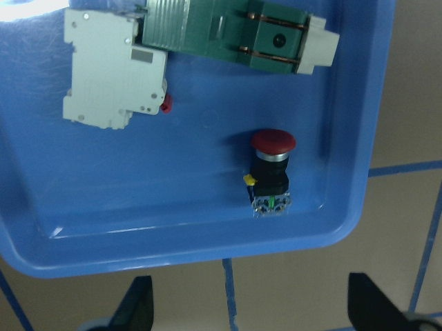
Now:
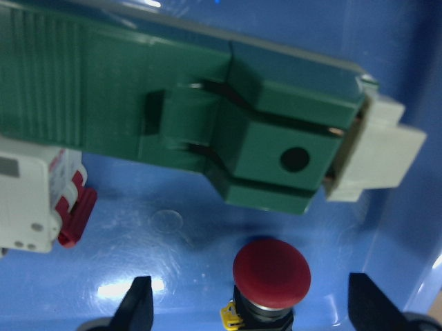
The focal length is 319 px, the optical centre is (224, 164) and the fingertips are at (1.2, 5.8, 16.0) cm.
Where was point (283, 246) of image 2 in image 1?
[277, 130]
